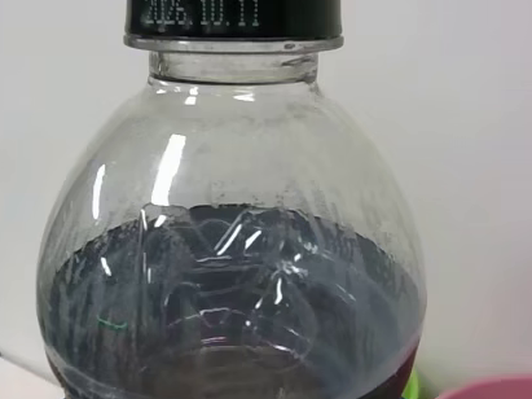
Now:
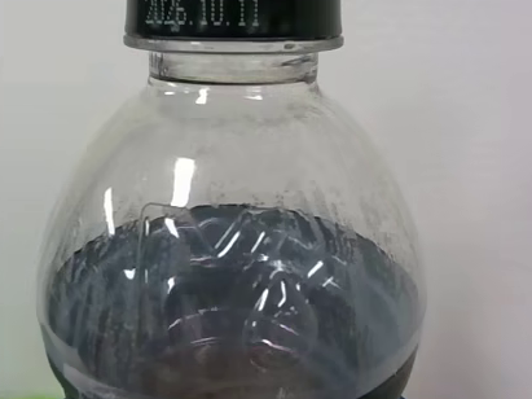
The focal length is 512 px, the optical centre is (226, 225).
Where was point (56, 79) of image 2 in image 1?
[367, 82]
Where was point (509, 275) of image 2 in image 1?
out of view
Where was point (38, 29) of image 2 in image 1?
[357, 48]
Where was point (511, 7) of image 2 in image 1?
out of view
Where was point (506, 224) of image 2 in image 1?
out of view
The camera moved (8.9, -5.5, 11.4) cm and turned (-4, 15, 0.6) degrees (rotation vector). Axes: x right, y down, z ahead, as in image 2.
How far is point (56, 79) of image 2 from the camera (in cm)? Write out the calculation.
In image 1: (367, 82)
Lens distortion: small
Without the rotation = (367, 82) rotated by (4, -15, -0.6) degrees = (229, 48)
Disparity in x = 229 − 56 = 173 px
Pixels from centre = 229 − 226 = 3 px
Depth = (focal length × move right − pixels from centre × move ahead) / disparity = (512 × 8.9 − 3 × 11.4) / 173 = (4556.8 − 34.2) / 173 = 4522.6 / 173 = 26.1 cm
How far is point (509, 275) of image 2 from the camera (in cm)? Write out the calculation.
In image 1: out of view, so can't triangulate
Depth by eye ≈ 25.0 cm
